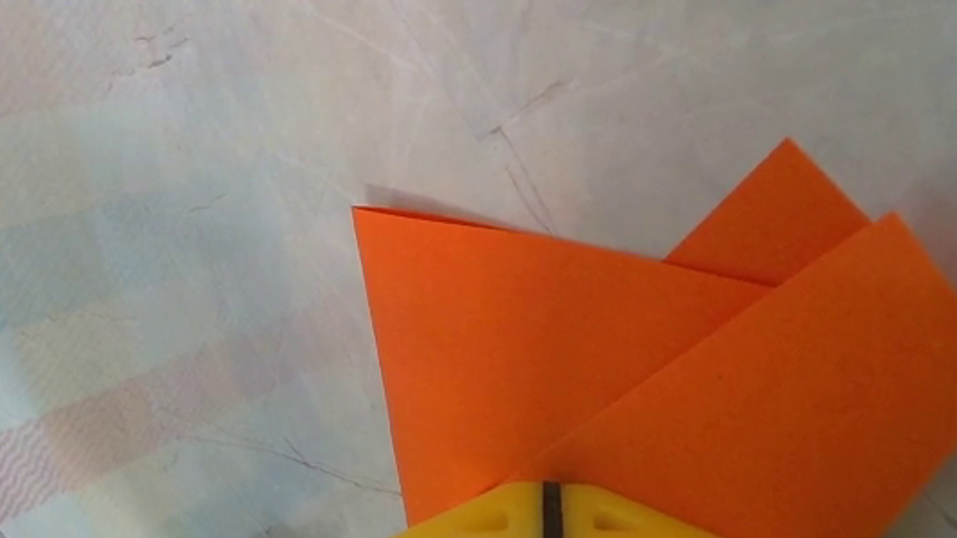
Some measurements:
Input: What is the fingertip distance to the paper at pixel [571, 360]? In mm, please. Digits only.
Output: 26
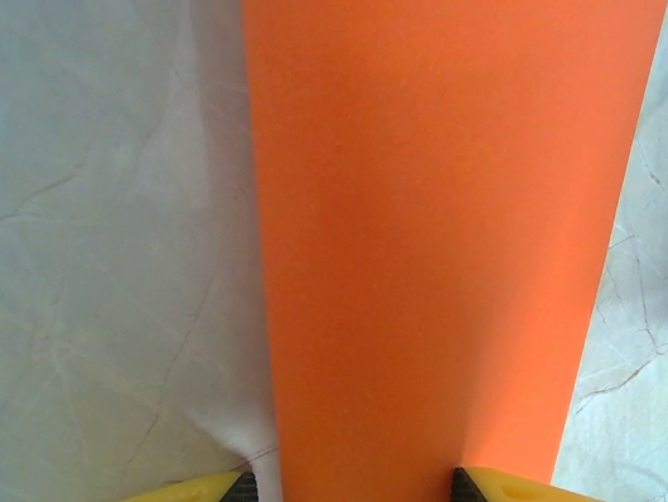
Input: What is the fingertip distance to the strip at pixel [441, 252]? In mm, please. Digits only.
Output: 47
